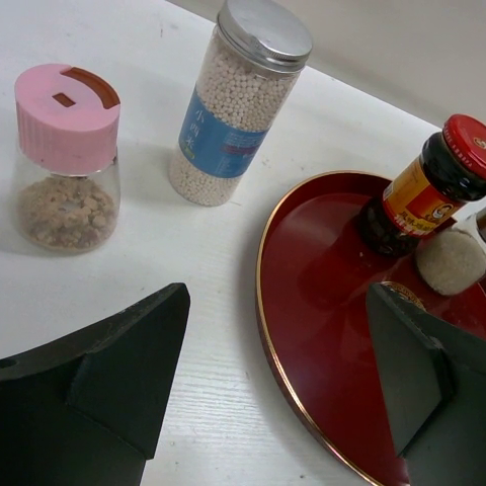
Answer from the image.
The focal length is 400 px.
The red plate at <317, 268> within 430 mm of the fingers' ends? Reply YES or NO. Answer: YES
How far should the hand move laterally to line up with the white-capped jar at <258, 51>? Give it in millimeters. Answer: 12 mm left
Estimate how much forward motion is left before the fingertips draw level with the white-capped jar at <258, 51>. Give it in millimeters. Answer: approx. 144 mm
